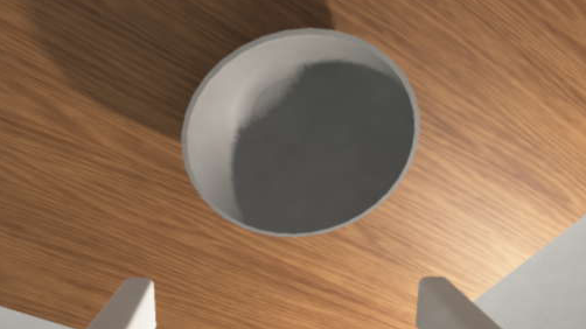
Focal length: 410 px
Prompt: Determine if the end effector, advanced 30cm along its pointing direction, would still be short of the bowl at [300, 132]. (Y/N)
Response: N

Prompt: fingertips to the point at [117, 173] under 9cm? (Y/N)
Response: N

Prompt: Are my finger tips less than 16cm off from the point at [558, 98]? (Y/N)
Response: N

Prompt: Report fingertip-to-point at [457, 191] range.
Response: 23.1cm

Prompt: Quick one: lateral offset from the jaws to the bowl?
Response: right: 2.0cm

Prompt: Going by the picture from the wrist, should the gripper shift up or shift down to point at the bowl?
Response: up

